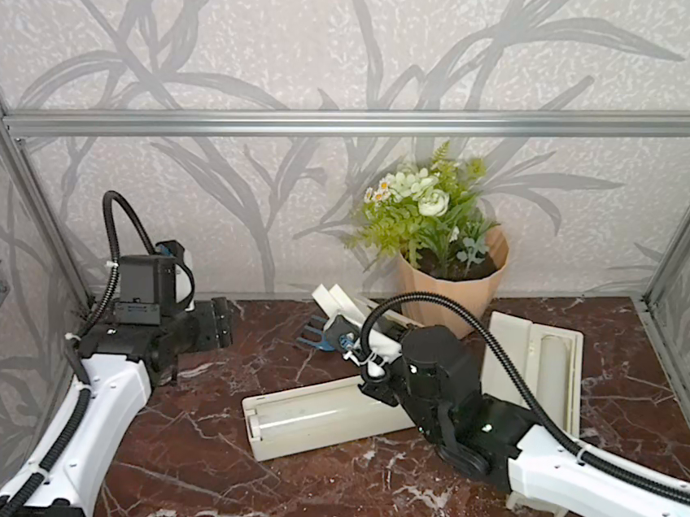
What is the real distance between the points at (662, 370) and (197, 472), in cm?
86.5
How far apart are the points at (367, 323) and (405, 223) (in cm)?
36.0
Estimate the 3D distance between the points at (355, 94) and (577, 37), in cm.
33.7
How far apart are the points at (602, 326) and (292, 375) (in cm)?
62.1
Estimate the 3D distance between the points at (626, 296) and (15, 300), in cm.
117.7
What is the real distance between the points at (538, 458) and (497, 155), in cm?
65.5
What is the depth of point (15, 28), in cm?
86.1
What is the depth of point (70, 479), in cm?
47.8
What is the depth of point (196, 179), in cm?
106.1
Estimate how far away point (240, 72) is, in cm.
91.9
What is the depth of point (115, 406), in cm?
55.1
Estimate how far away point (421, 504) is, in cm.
94.7
